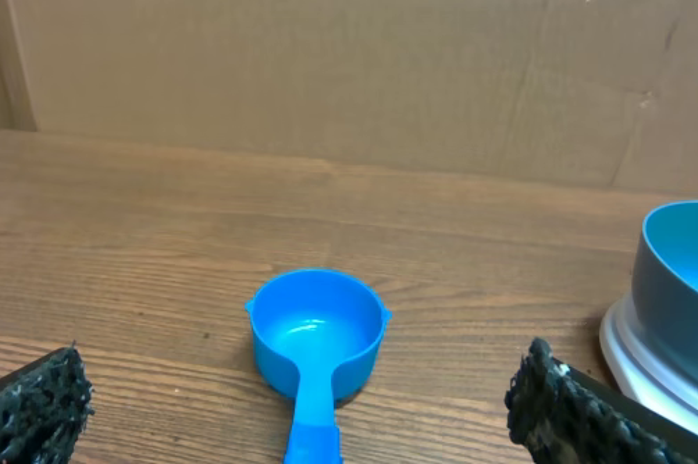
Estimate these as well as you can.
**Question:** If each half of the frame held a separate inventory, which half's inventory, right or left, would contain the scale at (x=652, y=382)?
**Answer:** right

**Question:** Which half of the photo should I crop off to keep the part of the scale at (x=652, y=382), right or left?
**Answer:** left

